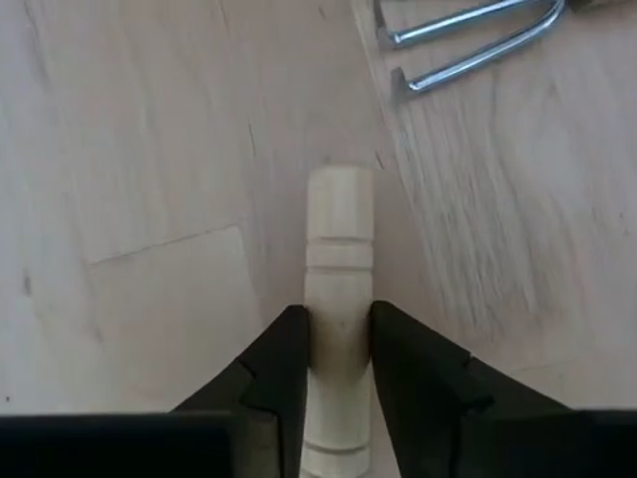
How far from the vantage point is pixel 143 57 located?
0.116 meters

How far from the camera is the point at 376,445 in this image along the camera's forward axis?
0.347ft

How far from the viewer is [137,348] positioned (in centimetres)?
11.0

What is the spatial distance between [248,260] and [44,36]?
3.44 inches

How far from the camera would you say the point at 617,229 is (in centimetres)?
10.7

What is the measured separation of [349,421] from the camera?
9.5cm

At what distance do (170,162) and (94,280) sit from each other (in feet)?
0.123

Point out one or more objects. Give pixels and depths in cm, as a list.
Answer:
- pale wooden tool handle (339, 287): 9.7 cm

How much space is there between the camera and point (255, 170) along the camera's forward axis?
11.2cm

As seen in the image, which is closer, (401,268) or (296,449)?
(296,449)

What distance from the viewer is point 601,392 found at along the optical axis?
0.104m

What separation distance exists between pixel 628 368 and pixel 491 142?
0.063 metres

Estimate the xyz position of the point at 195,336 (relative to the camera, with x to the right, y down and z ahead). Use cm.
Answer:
(-3.2, 2.5, 10.9)

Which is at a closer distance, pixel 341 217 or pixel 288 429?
pixel 288 429

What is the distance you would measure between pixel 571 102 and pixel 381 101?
47mm

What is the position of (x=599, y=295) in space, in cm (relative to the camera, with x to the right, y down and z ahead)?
(6.7, 1.4, 10.6)

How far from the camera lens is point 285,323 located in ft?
0.301
